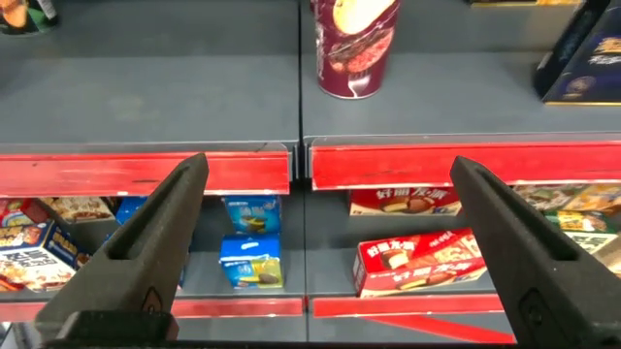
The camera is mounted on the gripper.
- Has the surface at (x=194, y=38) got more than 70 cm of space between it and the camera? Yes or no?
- no
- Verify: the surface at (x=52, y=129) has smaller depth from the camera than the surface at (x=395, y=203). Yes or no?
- yes
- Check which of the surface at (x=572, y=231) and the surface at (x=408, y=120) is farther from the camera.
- The surface at (x=572, y=231) is further away.
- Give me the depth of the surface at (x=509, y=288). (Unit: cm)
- It's roughly 8.8 cm from the lens.
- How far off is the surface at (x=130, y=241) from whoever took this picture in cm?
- 8.2 cm, roughly.
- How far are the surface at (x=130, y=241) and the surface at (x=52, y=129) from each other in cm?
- About 29.5 cm, straight-line.
